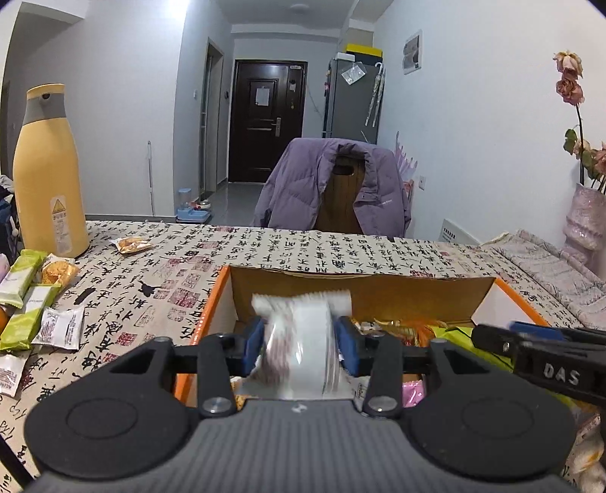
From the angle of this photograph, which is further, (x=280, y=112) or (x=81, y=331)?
(x=280, y=112)

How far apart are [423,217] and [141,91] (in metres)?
2.578

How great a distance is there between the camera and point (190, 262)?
0.409 meters

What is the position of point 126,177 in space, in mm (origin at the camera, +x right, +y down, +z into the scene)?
(-1679, -726, 2293)

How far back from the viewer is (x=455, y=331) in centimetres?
21.9

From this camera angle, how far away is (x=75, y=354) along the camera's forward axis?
206 millimetres

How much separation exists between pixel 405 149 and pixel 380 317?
2.033m

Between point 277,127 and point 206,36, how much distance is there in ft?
6.432

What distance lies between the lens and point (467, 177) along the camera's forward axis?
120.3 cm

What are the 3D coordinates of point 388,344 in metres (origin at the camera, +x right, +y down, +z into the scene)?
(0.031, 0.032, 0.094)

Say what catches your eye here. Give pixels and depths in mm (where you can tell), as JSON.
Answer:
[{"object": "white snack packet", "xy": [303, 341], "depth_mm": 131}, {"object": "purple jacket", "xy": [300, 183], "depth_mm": 1046}, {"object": "flower vase", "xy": [585, 216]}, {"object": "orange-edged cardboard box", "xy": [379, 283], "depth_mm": 284}, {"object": "tall yellow bottle", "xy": [47, 171]}]

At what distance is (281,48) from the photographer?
3.561m

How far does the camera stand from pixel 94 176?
2.241m

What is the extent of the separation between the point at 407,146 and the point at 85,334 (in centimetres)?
221.5

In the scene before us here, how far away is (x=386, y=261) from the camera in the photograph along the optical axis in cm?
47.6

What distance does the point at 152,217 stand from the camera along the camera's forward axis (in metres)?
2.463

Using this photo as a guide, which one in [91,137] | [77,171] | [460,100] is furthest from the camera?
[91,137]
